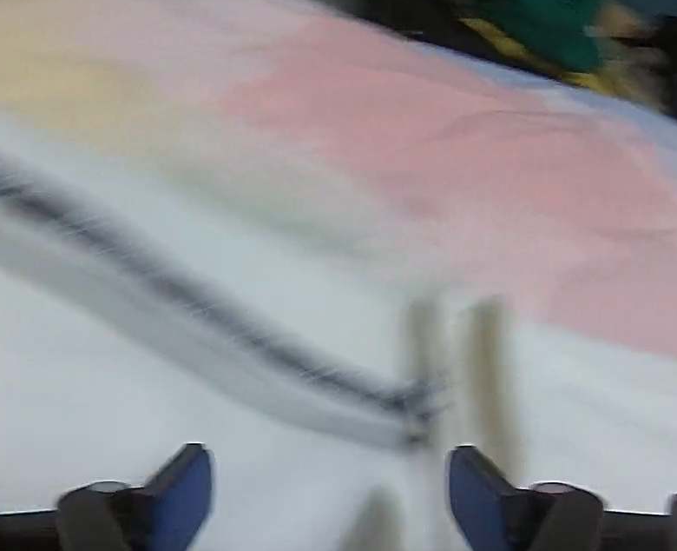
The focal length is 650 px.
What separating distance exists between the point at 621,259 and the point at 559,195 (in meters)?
0.062

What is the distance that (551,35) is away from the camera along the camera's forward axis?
3.889 ft

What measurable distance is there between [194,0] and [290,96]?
109mm

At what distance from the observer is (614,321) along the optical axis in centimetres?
36.9

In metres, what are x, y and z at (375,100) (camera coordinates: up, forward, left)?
(0.118, 0.427, -0.025)

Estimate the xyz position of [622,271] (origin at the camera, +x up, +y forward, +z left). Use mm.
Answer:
(4, 404, -189)

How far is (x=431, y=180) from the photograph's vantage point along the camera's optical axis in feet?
1.291

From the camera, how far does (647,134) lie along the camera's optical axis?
21.40 inches

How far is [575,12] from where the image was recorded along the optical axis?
1214 millimetres

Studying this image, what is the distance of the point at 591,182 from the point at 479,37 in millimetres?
860

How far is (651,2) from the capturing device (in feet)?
5.034

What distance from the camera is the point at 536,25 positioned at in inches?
46.44

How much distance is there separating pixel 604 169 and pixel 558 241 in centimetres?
12.3

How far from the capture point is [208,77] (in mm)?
369

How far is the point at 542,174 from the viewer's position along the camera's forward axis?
445 millimetres

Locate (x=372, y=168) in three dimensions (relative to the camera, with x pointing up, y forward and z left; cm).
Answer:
(6.3, 37.8, -2.0)

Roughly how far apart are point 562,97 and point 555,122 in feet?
0.179
